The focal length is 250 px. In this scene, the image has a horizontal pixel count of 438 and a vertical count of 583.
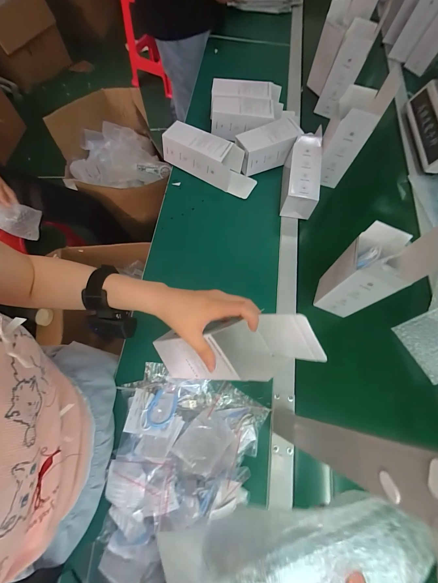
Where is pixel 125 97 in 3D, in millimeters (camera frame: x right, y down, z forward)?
(-426, -881, 1149)

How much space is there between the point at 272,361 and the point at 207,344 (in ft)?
0.343

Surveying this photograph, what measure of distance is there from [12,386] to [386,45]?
1551mm

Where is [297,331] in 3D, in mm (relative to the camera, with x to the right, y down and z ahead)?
(91, 46, 293)

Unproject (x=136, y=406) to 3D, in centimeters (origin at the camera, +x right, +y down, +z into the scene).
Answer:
(-14.4, 20.1, 44.4)

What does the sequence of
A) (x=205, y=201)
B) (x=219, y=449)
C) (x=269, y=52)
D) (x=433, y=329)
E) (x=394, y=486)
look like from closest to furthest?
1. (x=394, y=486)
2. (x=219, y=449)
3. (x=433, y=329)
4. (x=205, y=201)
5. (x=269, y=52)

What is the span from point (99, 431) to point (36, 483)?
0.184 m

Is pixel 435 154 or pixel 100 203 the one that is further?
pixel 100 203

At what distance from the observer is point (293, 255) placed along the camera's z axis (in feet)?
2.396

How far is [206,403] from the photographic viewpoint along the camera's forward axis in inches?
18.18

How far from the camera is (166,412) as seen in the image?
17.09 inches

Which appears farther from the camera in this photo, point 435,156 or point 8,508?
point 435,156

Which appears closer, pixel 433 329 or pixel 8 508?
pixel 8 508

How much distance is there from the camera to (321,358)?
294 millimetres

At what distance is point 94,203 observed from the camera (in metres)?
0.994

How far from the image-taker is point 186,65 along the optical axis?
3.025ft

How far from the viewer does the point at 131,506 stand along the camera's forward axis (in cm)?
37.1

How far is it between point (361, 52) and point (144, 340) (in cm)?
88.1

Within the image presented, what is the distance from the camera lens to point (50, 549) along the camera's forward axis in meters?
0.320

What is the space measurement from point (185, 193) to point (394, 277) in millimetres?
499

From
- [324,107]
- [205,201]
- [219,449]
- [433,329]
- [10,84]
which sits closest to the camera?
[219,449]

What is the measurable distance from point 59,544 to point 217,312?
0.364 m

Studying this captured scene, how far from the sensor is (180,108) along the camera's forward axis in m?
1.058
